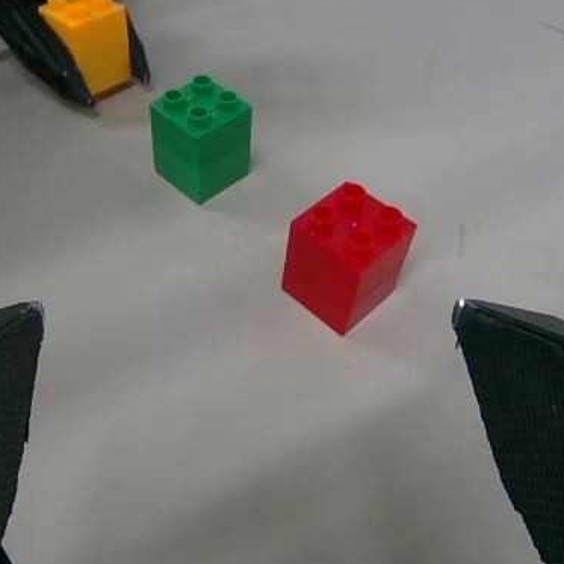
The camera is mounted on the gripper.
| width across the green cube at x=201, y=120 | 0.040 m |
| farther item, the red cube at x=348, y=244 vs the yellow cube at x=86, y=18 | the yellow cube |
